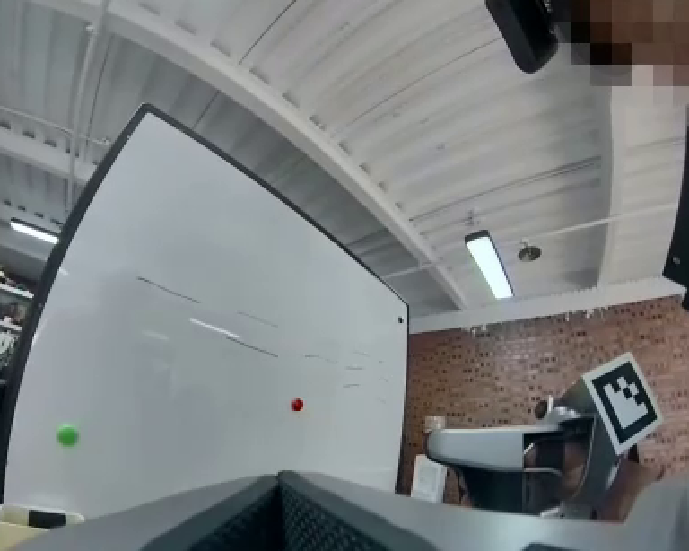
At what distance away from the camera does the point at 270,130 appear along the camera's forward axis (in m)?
2.107

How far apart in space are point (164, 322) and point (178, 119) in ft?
7.375

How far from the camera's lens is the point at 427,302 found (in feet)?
14.963

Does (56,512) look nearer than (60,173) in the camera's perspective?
Yes

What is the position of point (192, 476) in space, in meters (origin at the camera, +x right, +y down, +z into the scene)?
(-0.283, 0.387, 0.374)

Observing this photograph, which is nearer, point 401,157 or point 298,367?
point 298,367

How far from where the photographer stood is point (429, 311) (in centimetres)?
463.8

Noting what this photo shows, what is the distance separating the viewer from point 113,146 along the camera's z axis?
431 mm

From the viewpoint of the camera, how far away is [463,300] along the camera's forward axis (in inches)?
166.32

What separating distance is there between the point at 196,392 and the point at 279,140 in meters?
2.243

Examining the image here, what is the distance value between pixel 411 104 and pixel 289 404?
2145 mm

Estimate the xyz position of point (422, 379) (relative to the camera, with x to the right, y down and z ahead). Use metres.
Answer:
(1.308, 1.618, 4.189)

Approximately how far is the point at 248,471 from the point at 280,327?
0.370m

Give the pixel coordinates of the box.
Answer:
(20,526)

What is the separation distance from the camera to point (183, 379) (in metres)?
0.431

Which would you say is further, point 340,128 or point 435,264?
point 435,264

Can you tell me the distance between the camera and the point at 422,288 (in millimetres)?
4216

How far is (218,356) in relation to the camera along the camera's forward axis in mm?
509
